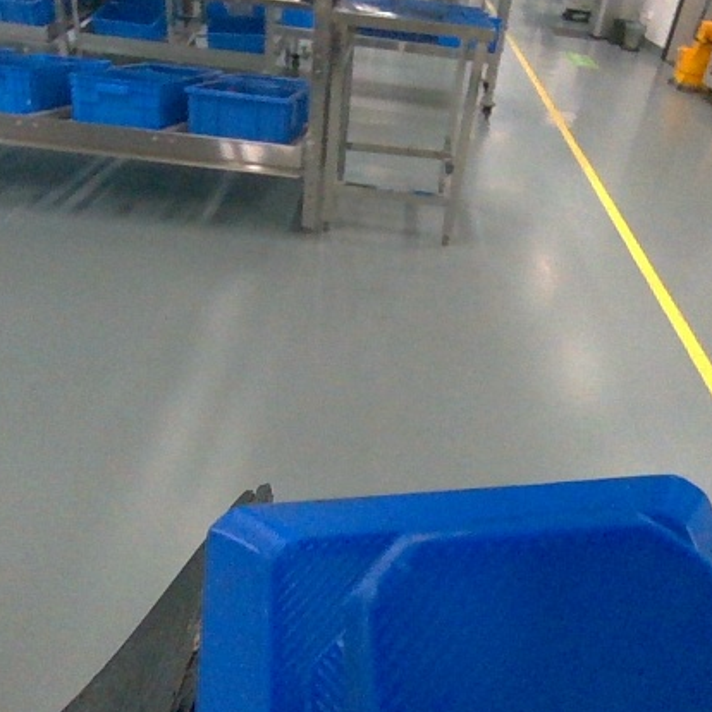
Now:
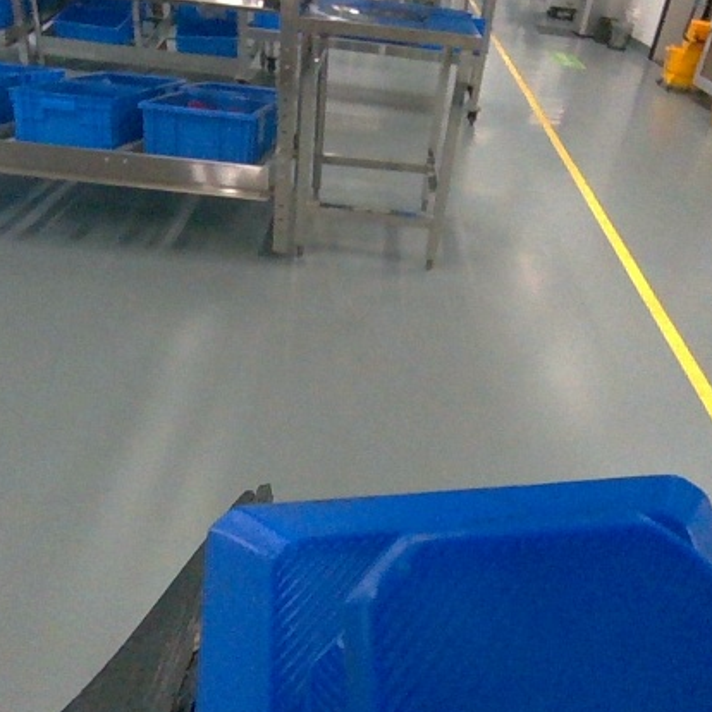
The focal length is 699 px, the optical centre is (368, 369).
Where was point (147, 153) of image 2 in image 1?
[191, 134]
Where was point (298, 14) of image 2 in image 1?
[330, 7]
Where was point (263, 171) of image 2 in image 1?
[296, 150]
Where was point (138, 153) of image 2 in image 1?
[183, 133]
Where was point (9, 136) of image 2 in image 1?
[67, 117]
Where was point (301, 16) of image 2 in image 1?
[333, 9]
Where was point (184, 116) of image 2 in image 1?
[226, 99]
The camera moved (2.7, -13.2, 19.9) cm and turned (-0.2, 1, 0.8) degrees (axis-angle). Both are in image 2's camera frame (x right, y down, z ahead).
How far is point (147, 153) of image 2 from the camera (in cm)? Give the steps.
In image 1: (191, 134)
Lens distortion: small
Corrected for the turn = (191, 134) rotated by (0.2, -1, -0.8) degrees = (174, 133)
Disparity in x = 174 - 147 = 27 px
Pixels from centre = 174 - 368 = -194 px
Depth = (focal length * move right - pixels from centre * move ahead) / disparity = (699 * 2.7 - (-194) * 19.9) / 27 = (1887.3 - (-3860.6)) / 27 = 5747.9 / 27 = 212.9 cm
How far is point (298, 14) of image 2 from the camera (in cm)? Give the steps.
In image 1: (330, 7)
Lens distortion: small
Corrected for the turn = (330, 7) rotated by (0.2, -1, -0.8) degrees = (313, 4)
Disparity in x = 313 - 298 = 15 px
Pixels from centre = 313 - 368 = -55 px
Depth = (focal length * move right - pixels from centre * move ahead) / disparity = (699 * 2.7 - (-55) * 19.9) / 15 = (1887.3 - (-1094.5)) / 15 = 2981.8 / 15 = 198.8 cm
